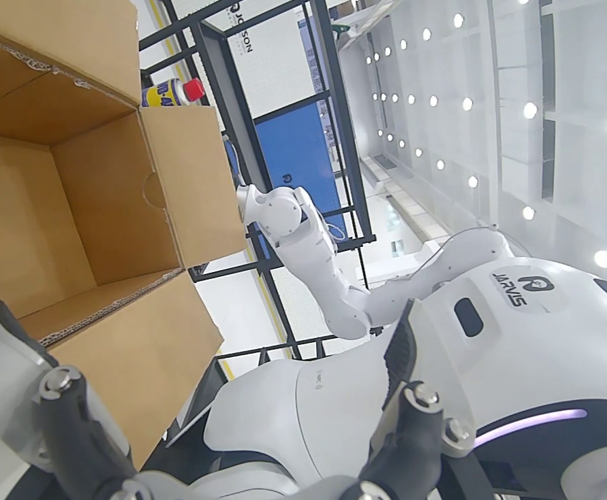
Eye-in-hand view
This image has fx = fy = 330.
Seen from the camera, of the surface at 415,101 and the surface at 475,360 the further one is the surface at 415,101.
The distance between the lens and the surface at 175,498 is 0.05 meters.
Comparing the surface at 567,110 and the surface at 290,158, the more distant object is the surface at 567,110.
The picture puts the surface at 586,230 at a depth of 4.53 meters.
The Euclidean distance from the surface at 415,101 to the surface at 586,230 measures 3.33 meters.
